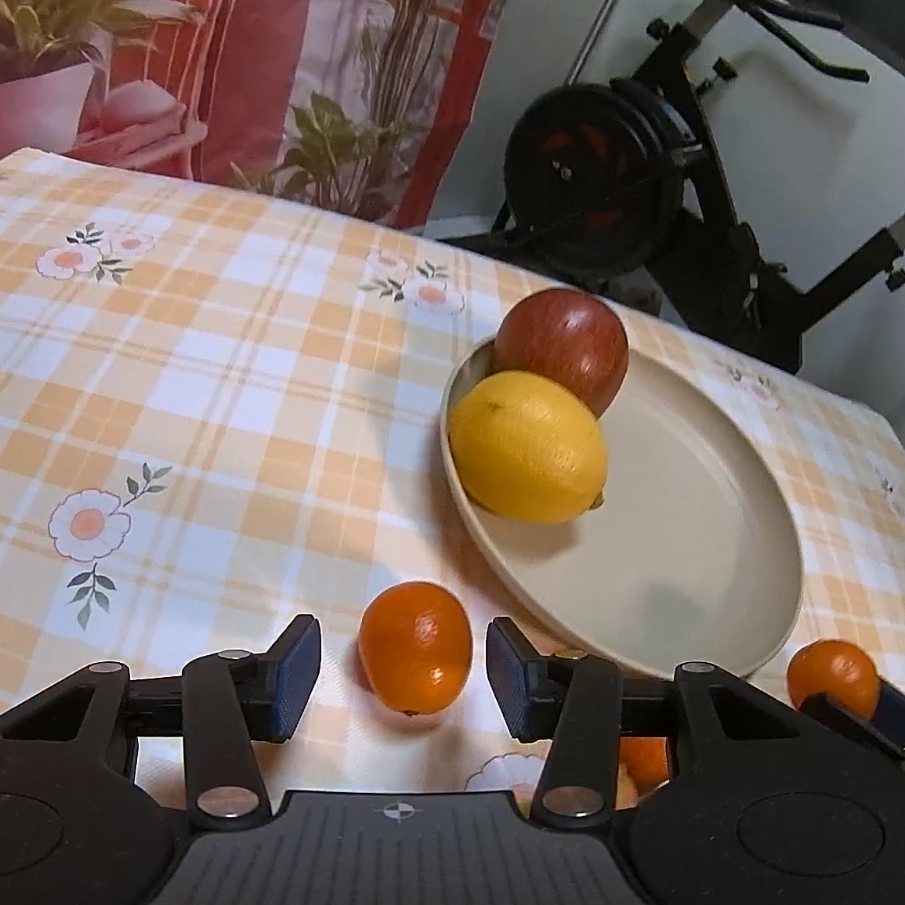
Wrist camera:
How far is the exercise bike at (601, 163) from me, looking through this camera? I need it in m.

about 1.076 m

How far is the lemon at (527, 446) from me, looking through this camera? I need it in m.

about 0.202 m

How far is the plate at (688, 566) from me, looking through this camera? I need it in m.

about 0.248 m

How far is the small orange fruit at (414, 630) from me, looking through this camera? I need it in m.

about 0.166 m

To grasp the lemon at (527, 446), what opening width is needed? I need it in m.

about 0.056 m

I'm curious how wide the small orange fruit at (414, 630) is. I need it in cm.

about 3.4 cm

